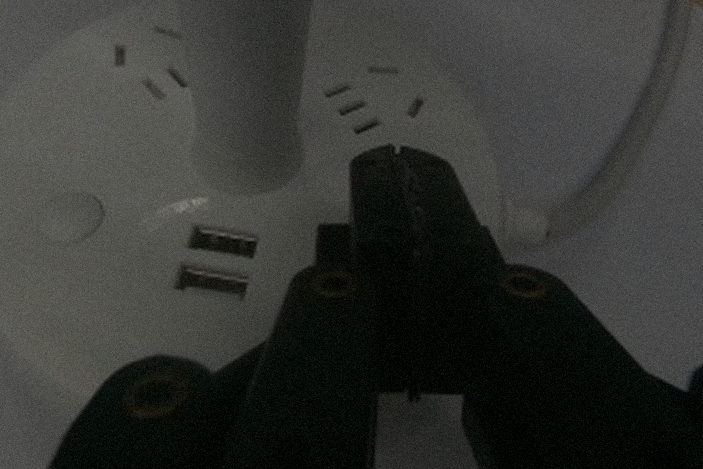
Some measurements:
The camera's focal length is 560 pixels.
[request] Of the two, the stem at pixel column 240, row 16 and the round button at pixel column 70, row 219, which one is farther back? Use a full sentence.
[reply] Comparing the stem at pixel column 240, row 16 with the round button at pixel column 70, row 219, the object at greater depth is the round button.
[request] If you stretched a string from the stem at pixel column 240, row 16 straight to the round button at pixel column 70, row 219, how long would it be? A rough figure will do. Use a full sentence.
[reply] As the crow flies, the stem at pixel column 240, row 16 to the round button at pixel column 70, row 219 is 6 centimetres.
